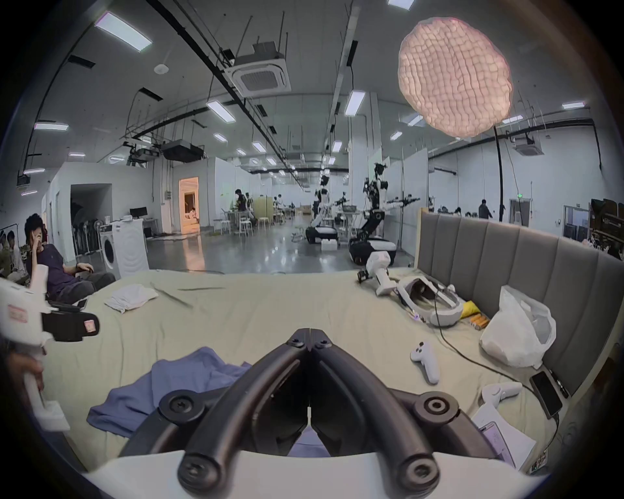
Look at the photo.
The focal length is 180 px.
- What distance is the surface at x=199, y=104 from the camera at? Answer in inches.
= 147.6
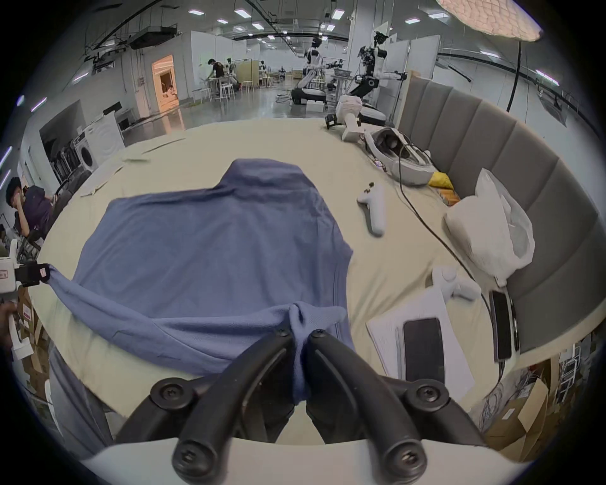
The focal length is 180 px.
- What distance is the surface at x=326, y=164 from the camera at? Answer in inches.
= 18.3
